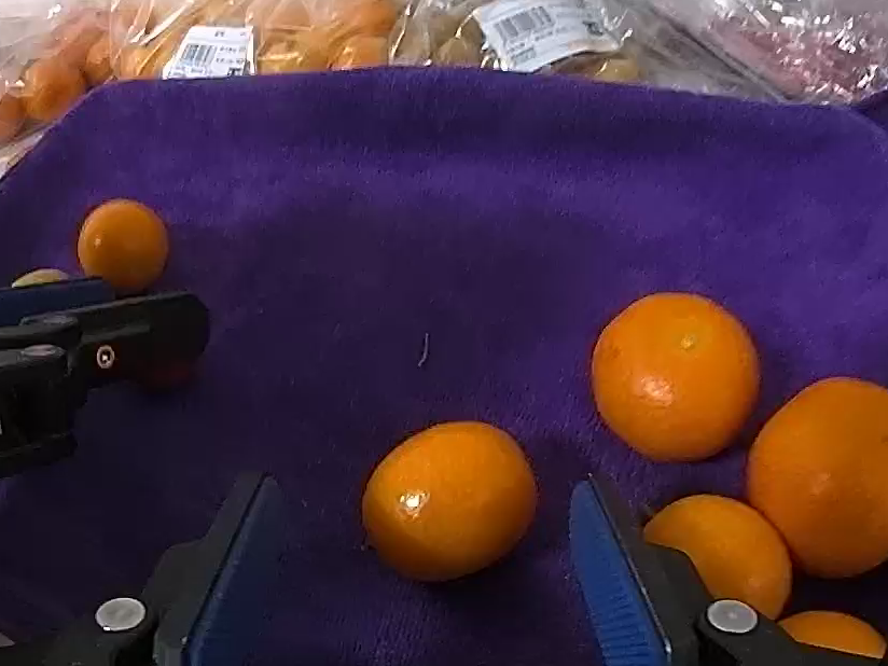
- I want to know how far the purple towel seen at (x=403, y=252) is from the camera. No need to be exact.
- about 21 centimeters
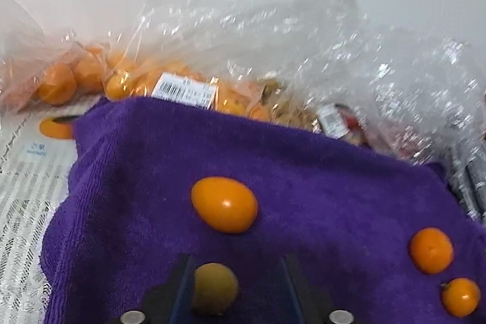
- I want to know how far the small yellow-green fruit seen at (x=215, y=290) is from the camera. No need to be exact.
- about 13 centimeters
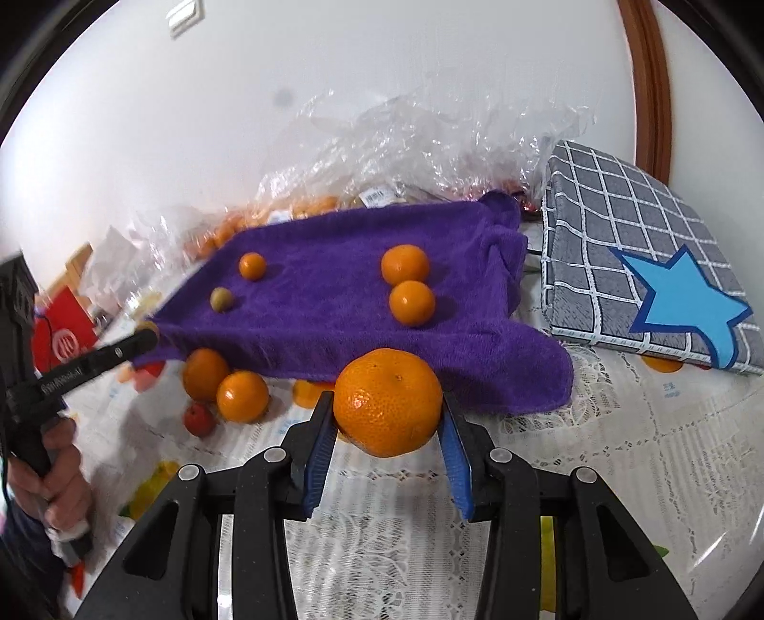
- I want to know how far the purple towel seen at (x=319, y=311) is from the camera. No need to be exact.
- about 24 centimeters
